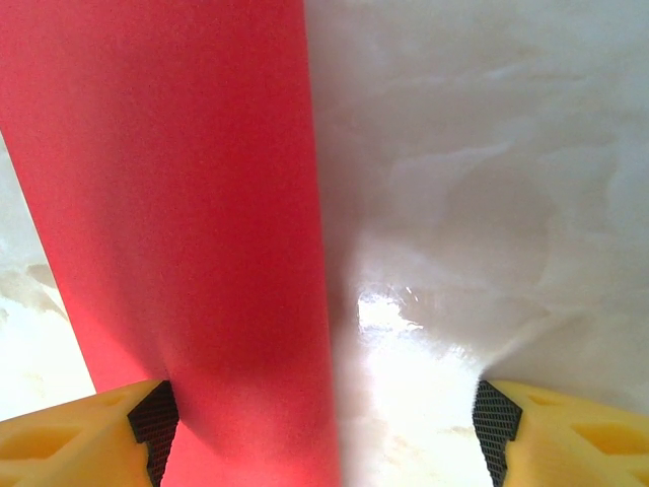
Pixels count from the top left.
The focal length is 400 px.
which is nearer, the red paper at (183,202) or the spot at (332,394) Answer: red paper at (183,202)
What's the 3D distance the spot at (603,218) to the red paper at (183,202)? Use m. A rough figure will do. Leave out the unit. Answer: 0.08
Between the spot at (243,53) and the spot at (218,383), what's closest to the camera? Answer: spot at (243,53)
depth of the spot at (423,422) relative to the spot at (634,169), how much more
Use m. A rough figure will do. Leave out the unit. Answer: 0.03
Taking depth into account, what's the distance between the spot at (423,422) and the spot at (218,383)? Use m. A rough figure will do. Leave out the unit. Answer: 0.05
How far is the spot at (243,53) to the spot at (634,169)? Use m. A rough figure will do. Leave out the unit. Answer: 0.07
